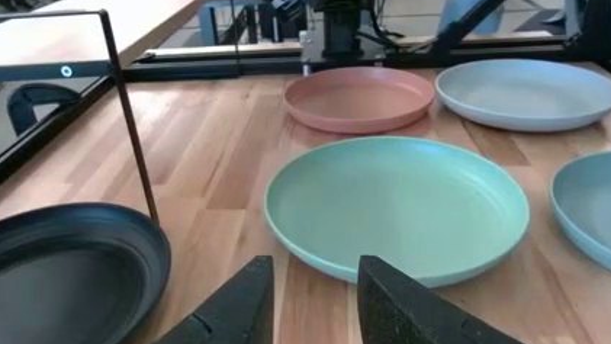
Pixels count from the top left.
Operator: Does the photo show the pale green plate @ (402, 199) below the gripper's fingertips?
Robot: No.
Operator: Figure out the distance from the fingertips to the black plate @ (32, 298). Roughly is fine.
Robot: Looks like 30 centimetres.
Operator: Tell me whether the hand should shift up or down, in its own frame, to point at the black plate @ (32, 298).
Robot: It's down.
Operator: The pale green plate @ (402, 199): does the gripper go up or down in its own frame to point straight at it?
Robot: You'd move down.
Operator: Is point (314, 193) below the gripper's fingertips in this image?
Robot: No.
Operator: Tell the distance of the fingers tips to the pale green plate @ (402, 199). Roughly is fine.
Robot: Close to 32 centimetres.
